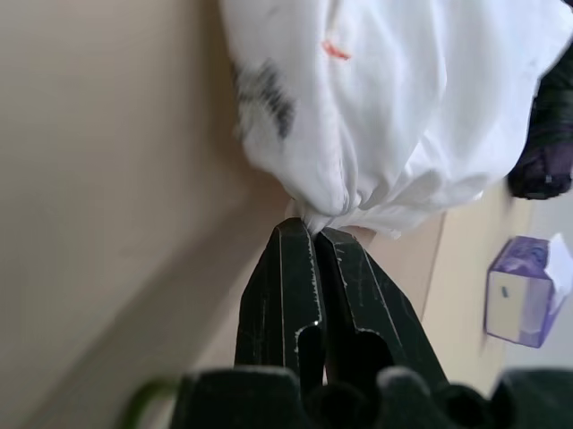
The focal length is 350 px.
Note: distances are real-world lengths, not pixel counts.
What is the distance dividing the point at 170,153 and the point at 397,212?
0.248 ft

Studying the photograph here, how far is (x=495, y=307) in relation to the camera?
0.424 meters

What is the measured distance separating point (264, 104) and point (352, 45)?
24mm

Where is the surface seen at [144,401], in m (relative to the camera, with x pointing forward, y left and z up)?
(0.094, 0.037, -0.051)

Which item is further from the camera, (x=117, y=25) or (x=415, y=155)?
(x=415, y=155)

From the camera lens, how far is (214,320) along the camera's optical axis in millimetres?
107

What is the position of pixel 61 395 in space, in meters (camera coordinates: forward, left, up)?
(0.079, 0.050, -0.041)

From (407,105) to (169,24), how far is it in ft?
0.195

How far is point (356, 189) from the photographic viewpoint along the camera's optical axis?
8.9 cm

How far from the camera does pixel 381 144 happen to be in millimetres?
87

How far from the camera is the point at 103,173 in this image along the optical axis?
0.243 ft

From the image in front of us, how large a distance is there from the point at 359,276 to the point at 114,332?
0.061 metres

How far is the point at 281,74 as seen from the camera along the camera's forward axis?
0.074 metres

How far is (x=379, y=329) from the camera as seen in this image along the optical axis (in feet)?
0.196

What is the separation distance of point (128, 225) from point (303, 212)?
0.041 metres

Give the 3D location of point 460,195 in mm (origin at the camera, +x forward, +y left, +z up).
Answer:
(128, -64, 6)

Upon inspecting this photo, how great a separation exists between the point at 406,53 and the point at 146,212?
75 millimetres

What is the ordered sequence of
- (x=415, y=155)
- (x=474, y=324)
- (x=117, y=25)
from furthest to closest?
1. (x=474, y=324)
2. (x=415, y=155)
3. (x=117, y=25)

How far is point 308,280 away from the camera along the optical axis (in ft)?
0.218

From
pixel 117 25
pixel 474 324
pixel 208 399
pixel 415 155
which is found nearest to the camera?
pixel 208 399

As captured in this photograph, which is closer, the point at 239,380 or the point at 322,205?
the point at 239,380

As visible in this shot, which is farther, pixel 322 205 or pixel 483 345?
pixel 483 345

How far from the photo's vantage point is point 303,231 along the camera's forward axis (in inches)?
3.12
